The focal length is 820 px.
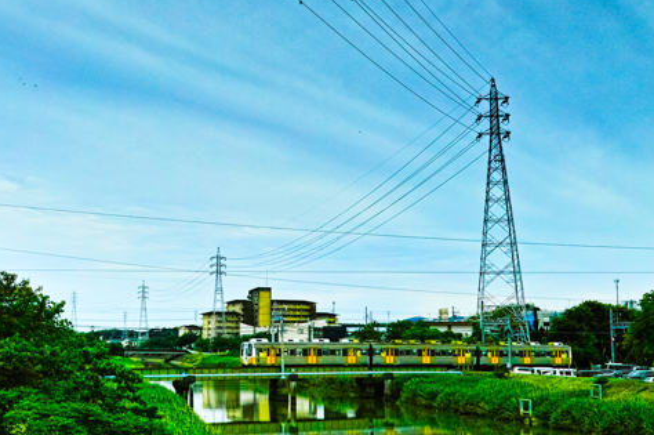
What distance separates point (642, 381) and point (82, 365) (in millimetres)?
29461

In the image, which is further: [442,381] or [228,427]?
[442,381]

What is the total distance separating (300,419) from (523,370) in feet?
65.2

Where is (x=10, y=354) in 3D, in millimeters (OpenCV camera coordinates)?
(-6263, 2713, 15817)

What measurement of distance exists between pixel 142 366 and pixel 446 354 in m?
26.4

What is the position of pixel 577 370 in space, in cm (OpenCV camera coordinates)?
(1920, 1186, 6427)

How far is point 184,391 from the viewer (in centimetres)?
5212

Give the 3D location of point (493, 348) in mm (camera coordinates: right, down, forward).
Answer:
(11840, 9458, 59477)

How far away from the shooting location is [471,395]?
44.1 meters

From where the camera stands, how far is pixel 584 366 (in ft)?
254

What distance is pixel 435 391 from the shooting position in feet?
163

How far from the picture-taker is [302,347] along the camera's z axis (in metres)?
62.6

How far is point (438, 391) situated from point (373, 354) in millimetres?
14248

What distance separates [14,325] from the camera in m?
18.9

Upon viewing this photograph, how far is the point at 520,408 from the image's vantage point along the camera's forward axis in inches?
1509

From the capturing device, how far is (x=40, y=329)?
2018cm

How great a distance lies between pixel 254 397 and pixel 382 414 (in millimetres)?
27412

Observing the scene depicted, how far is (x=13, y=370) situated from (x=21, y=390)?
2.35ft

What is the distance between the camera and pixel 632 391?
35.5 meters
